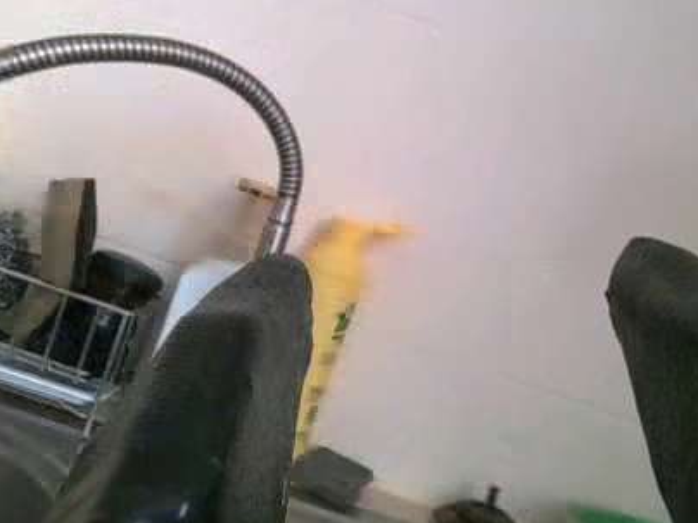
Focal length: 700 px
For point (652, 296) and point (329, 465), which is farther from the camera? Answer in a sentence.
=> That would be point (329, 465).
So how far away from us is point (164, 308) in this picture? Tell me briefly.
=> 53.0cm.
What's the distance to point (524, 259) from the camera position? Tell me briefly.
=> Roughly 56.8cm from the viewpoint.
